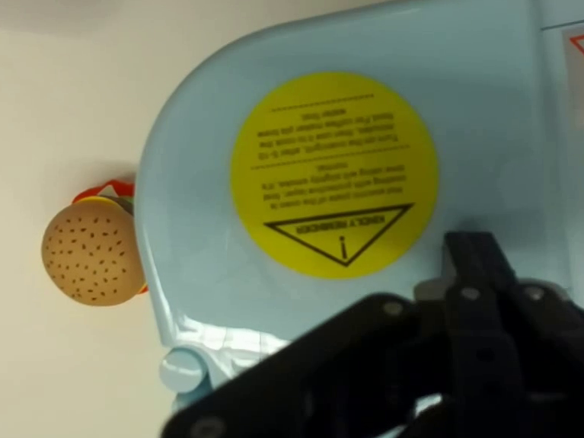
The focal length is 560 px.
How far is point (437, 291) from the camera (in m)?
0.150
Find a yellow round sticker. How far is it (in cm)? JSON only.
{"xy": [335, 168], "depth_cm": 17.3}
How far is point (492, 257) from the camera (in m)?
0.149
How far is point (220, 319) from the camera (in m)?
0.185
